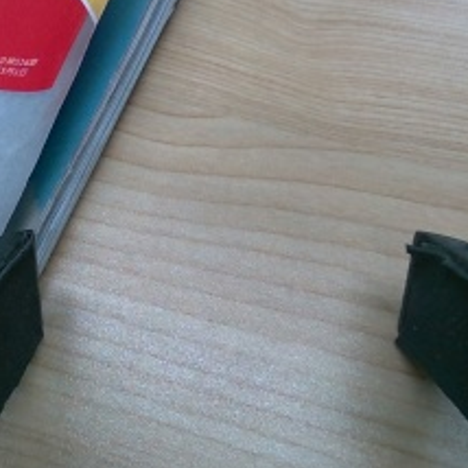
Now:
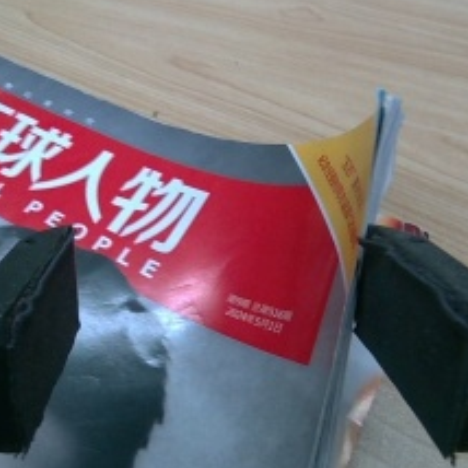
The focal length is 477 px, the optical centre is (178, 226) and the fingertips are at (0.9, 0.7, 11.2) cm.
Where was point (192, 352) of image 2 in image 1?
out of view
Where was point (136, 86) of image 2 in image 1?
out of view
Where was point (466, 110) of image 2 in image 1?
out of view
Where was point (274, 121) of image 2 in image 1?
out of view
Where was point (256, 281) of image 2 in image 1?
[4, 40]
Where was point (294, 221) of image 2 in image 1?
out of view
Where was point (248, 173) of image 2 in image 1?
out of view
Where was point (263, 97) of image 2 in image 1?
out of view
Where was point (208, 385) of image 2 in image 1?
out of view
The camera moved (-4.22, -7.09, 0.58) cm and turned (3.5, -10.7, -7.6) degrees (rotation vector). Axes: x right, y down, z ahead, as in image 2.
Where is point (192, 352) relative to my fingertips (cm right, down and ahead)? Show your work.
Match in image 1: out of view, so can't triangulate
Depth ~ 14.1 cm
Right of the camera = (x - centre x) * depth / focal length = (192 - 178) * 14.1 / 477 = 0.4 cm
Down from the camera = (y - centre y) * depth / focal length = (352 - 226) * 14.1 / 477 = 3.7 cm
From the fingertips = (right, down, depth) - fingertips = (0.4, 3.7, 14.1) - (0.9, 0.7, 11.2) = (-0.5, 3.0, 2.9) cm
Between the fingers? no
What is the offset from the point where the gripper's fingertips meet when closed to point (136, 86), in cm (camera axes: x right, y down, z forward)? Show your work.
Match in image 1: out of view, so can't triangulate
Depth ~ 20.8 cm
Right of the camera = (x - centre x) * depth / focal length = (136 - 178) * 20.8 / 477 = -1.8 cm
Down from the camera = (y - centre y) * depth / focal length = (86 - 226) * 20.8 / 477 = -6.1 cm
From the fingertips = (right, down, depth) - fingertips = (-1.8, -6.1, 20.8) - (0.9, 0.7, 11.2) = (-2.7, -6.8, 9.6) cm
Between the fingers? no
